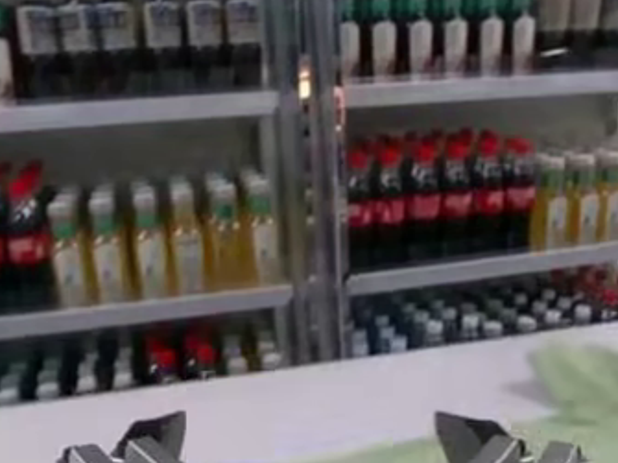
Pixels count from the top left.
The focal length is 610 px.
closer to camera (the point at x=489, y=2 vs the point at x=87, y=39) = The point at x=87, y=39.
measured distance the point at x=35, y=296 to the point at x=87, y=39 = 46 centimetres.
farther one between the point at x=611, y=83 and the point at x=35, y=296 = The point at x=611, y=83.
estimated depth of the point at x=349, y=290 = 119 centimetres.
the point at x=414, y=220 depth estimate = 124 centimetres.
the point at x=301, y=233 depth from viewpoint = 111 centimetres.
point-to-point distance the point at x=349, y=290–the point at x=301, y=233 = 17 centimetres.
